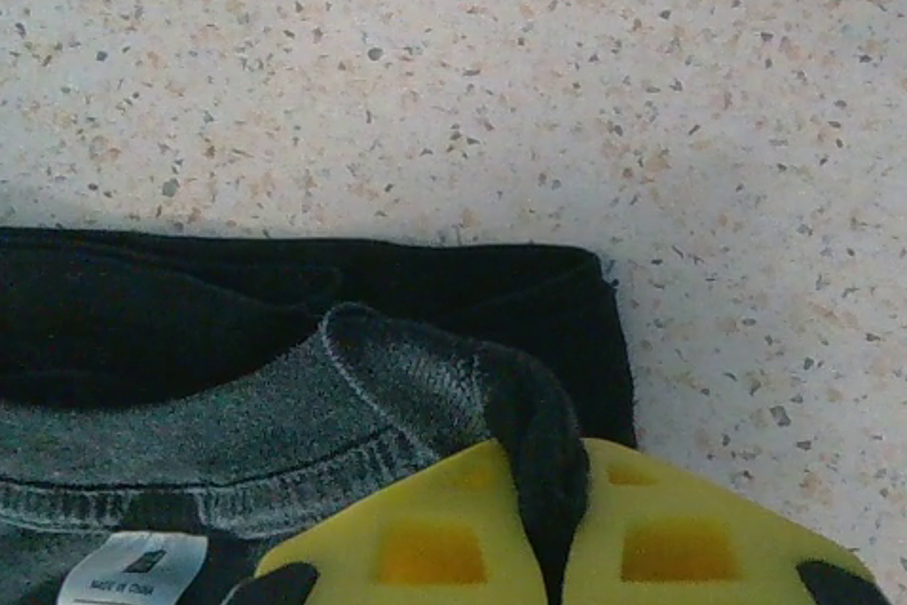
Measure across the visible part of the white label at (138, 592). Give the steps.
Physical size: about 2.4 cm
Endpoints: (59, 592), (183, 592)
Size in the image = 183 - 59 = 124 px
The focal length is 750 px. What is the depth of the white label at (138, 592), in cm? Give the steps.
Distance = focal length * physical size / size in the image = 750 * 2.4 / 124 = 14.5 cm
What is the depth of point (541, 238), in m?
0.166
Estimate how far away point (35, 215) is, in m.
0.191
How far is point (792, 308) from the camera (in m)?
0.157
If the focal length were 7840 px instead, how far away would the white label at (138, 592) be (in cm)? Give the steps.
Distance = focal length * physical size / size in the image = 7840 * 2.4 / 124 = 151.7 cm
